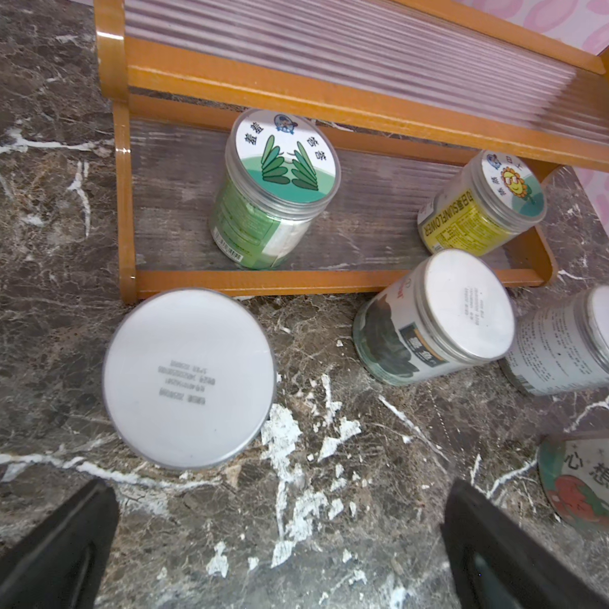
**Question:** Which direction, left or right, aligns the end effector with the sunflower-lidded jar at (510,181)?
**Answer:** Right

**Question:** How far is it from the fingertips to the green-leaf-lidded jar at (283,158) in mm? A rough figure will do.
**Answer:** 200 mm

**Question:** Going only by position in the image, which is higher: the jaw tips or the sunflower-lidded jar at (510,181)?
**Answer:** The sunflower-lidded jar at (510,181)

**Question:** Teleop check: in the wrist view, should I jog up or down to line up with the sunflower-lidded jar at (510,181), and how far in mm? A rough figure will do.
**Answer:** 39 mm up

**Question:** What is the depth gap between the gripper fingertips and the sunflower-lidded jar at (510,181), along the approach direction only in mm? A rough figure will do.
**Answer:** 272 mm

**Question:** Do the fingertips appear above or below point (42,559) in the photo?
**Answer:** Above

